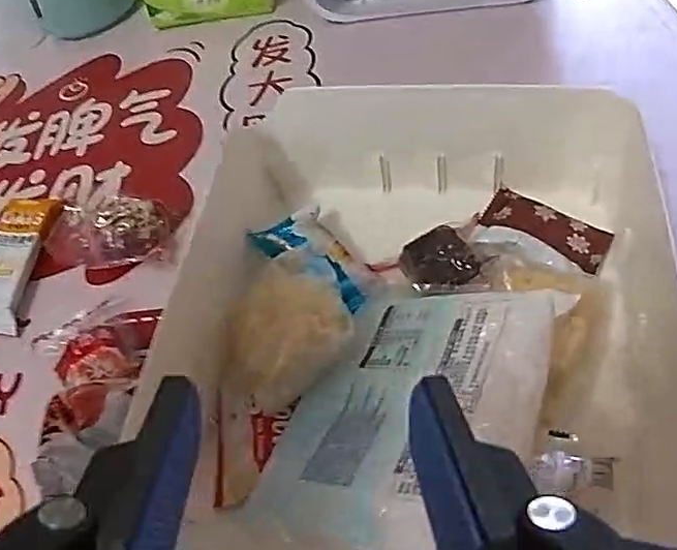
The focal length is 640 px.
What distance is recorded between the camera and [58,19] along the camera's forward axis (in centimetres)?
61.5

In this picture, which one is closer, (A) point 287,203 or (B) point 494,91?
(B) point 494,91

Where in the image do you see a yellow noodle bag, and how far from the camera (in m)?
(280, 324), 0.326 m

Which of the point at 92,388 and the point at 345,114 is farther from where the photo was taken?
the point at 345,114

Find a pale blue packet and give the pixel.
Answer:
(404, 374)

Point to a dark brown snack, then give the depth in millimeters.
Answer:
[441,256], 372 millimeters

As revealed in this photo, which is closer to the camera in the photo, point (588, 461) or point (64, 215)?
point (588, 461)

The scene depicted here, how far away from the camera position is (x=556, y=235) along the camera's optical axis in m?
0.37

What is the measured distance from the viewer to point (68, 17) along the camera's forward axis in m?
0.61

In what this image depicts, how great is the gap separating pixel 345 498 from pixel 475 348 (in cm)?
8.9

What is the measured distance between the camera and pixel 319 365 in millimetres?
317

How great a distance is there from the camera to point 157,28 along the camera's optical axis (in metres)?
0.61

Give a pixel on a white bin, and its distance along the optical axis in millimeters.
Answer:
(455, 104), 364 millimeters

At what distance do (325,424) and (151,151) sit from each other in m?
0.30

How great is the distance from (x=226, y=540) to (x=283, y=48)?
43.0cm

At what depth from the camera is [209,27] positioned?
0.60 meters

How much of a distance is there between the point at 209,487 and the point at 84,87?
0.43 meters

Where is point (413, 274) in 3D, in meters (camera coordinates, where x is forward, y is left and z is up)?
(0.374, -0.045, 0.000)

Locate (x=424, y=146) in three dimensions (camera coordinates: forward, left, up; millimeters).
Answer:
(393, -55, 81)

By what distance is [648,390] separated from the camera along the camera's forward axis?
0.29m

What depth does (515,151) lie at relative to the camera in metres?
0.38
